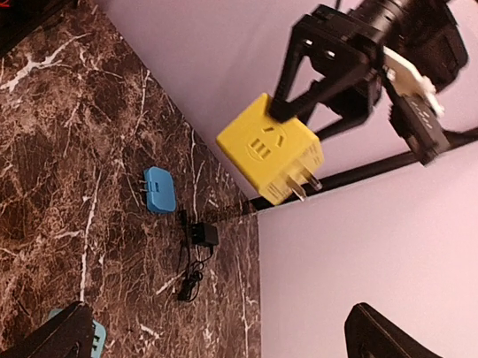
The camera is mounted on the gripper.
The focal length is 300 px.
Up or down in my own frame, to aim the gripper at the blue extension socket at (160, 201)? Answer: Down.
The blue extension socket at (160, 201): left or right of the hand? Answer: Left.
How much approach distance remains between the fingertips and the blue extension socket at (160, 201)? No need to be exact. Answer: Approximately 30 cm.
